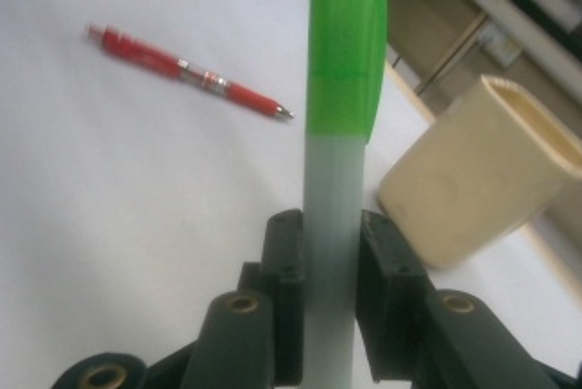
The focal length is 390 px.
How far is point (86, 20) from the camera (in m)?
0.25
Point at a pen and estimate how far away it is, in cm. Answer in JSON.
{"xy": [120, 45], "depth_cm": 24.6}
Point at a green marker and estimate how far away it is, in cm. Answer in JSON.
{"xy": [348, 22], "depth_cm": 7.5}
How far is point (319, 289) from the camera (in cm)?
8.8
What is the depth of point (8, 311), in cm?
13.6
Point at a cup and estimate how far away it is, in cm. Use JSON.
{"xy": [498, 156], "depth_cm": 22.6}
